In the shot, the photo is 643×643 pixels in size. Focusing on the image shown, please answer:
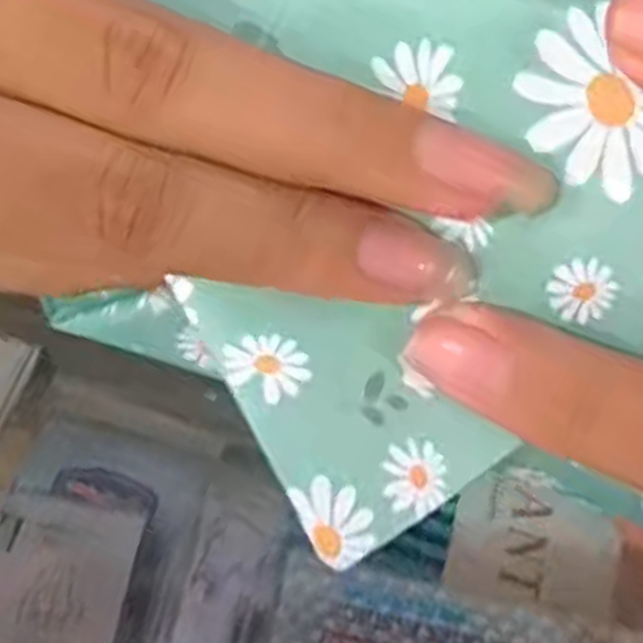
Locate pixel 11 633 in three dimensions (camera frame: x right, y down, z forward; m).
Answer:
(-0.106, 0.103, 0.311)

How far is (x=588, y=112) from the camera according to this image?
0.363ft

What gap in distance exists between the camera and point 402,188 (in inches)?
4.30

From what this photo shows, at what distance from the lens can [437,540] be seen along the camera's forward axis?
417mm

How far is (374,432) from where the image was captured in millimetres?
129

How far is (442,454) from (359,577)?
21.4cm

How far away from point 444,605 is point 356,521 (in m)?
0.21

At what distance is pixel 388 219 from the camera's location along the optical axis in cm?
11.7

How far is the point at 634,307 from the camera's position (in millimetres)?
121

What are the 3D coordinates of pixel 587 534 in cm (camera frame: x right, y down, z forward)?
(11.9, 9.2, 42.1)

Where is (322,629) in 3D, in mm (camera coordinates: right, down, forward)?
(0, 103, 320)

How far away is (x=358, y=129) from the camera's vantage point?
10.6 cm

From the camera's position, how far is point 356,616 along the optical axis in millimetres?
324

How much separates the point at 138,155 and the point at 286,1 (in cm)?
3.1

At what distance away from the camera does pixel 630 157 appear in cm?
11.1

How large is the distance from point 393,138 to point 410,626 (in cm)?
25.0
